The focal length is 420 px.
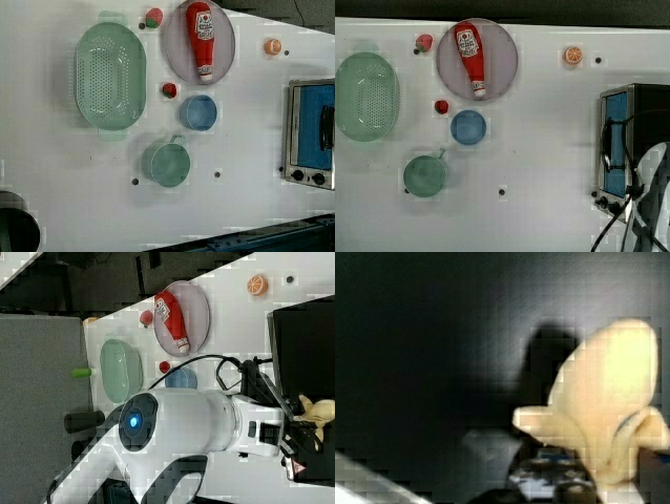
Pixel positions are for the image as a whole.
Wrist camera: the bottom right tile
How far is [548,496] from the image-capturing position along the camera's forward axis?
0.358 ft

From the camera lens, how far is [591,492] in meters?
0.11

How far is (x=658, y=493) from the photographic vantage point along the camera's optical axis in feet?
0.46

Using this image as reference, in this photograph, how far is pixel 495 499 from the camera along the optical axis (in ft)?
0.34

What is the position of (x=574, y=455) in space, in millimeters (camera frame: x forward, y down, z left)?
(139, 26, -24)

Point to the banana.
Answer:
(611, 396)

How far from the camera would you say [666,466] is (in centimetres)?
13.3

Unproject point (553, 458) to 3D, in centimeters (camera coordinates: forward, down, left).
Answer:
(13.3, 2.5, -1.6)

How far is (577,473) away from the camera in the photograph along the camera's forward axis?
0.12m

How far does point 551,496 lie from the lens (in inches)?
4.28

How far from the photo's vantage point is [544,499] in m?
0.11
